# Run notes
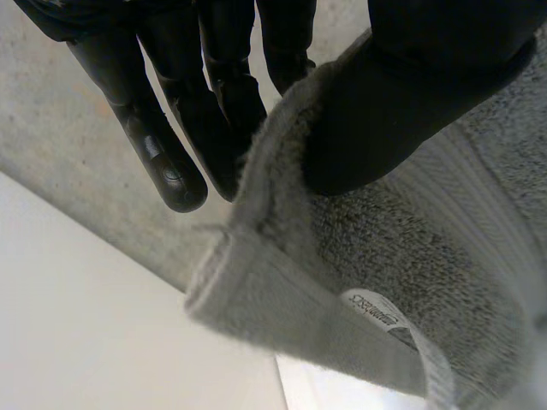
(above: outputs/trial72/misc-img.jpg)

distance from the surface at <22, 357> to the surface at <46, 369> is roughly 1.3 inches
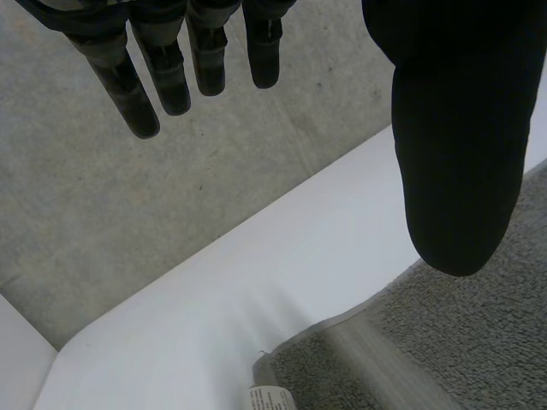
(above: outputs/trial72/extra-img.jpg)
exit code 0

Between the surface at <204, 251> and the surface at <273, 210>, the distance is 5.9 inches.
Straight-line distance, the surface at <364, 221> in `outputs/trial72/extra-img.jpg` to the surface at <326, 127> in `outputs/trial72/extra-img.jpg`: 13.0 inches.
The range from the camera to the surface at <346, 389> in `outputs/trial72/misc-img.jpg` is 19.3 inches.
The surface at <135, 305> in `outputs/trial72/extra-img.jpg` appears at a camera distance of 22.0 inches.
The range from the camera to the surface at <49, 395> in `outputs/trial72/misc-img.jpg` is 16.4 inches.
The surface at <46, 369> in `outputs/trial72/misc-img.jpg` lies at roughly 17.3 inches from the camera.
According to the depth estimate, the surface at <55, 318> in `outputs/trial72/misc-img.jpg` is 19.5 inches from the camera.
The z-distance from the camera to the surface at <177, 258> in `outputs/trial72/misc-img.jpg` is 28.7 inches.
